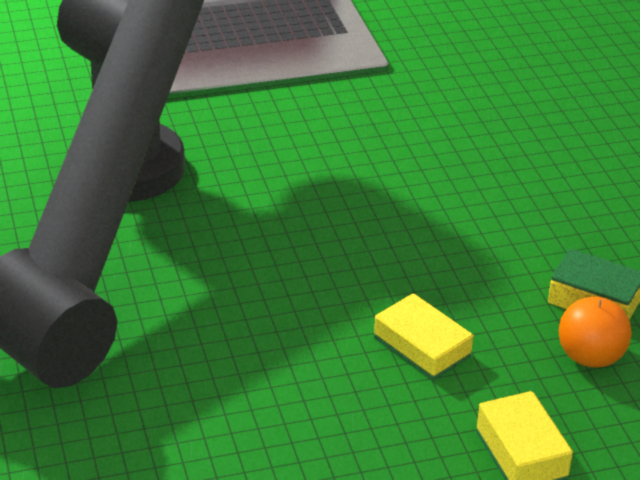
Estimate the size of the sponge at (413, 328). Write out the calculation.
Physical size ~ 9.7 cm
Edges: (386, 309), (460, 363)
Size in the image = sqrt((460 - 386)**2 + (363 - 309)**2) = 92 px
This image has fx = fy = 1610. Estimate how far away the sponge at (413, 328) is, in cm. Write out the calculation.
Depth = focal length * physical size / size in the image = 1610 * 9.7 / 92 = 169.7 cm
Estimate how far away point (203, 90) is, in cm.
208.7
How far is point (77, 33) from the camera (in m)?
1.81
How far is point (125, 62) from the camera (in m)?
1.71
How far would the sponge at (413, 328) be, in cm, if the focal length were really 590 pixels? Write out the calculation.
Depth = focal length * physical size / size in the image = 590 * 9.7 / 92 = 62.2 cm
